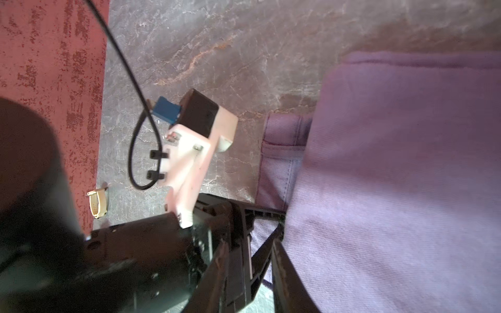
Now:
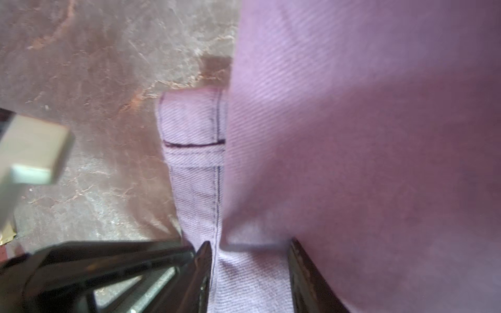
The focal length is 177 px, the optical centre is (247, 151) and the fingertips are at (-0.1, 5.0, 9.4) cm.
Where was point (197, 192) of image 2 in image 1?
[276, 175]
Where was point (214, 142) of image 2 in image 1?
[294, 144]
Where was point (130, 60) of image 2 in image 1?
[229, 97]
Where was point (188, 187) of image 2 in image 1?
[271, 171]
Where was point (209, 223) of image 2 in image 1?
[280, 198]
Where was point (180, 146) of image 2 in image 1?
[274, 144]
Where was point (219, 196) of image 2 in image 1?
[290, 179]
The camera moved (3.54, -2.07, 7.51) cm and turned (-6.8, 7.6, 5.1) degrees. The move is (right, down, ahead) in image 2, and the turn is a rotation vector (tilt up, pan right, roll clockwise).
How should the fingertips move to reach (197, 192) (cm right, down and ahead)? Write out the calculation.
Match in image 1: (276, 175)
Lens distortion: small
Without the rotation = (276, 175) rotated by (6.8, -7.6, -5.1) degrees = (253, 152)
Disparity in x = 253 − 197 = 56 px
Pixels from centre = 253 − 247 = 6 px
Depth = (focal length × move right − pixels from centre × move ahead) ÷ disparity = (177 × 3.54 − 6 × 7.51) ÷ 56 = (626.58 − 45.06) ÷ 56 = 581.52 ÷ 56 = 10.4 cm
Right of the camera ≈ -3.0 cm
Down from the camera ≈ 2.2 cm
Offset = (right, down, depth) − fingertips = (-3.0, 2.2, 10.4) − (-0.1, 5.0, 9.4) = (-2.9, -2.8, 1.0) cm
Between the fingers? no
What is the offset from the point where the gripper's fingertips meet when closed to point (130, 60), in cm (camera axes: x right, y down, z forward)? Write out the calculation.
Match in image 1: (229, 97)
Lens distortion: small
Without the rotation = (229, 97) rotated by (6.8, -7.6, -5.1) degrees = (197, 74)
Disparity in x = 197 − 130 = 67 px
Pixels from centre = 197 − 247 = -50 px
Depth = (focal length × move right − pixels from centre × move ahead) ÷ disparity = (177 × 3.54 − (-50) × 7.51) ÷ 67 = (626.58 − (-375.5)) ÷ 67 = 1002.08 ÷ 67 = 15.0 cm
Right of the camera ≈ -10.0 cm
Down from the camera ≈ -7.2 cm
Offset = (right, down, depth) − fingertips = (-10.0, -7.2, 15.0) − (-0.1, 5.0, 9.4) = (-9.9, -12.2, 5.6) cm
Between the fingers? no
